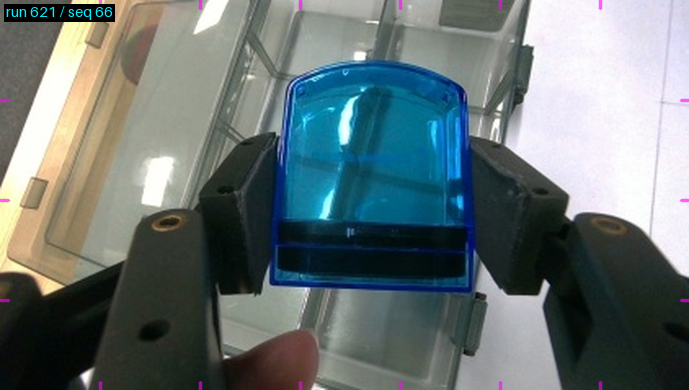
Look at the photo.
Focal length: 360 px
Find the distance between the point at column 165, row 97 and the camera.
Approx. 222 millimetres.
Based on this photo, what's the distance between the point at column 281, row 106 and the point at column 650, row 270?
Approx. 188 millimetres.
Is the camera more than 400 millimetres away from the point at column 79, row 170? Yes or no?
No.
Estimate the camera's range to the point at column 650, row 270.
Approx. 61 millimetres.
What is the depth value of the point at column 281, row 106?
Approx. 212 millimetres.
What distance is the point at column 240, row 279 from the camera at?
Approx. 82 millimetres.
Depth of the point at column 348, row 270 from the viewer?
Approx. 93 millimetres.
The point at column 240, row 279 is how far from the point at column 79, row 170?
Approx. 211 millimetres.
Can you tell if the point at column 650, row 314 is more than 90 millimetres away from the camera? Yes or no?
No.
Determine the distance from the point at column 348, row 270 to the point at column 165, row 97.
Approx. 190 millimetres.
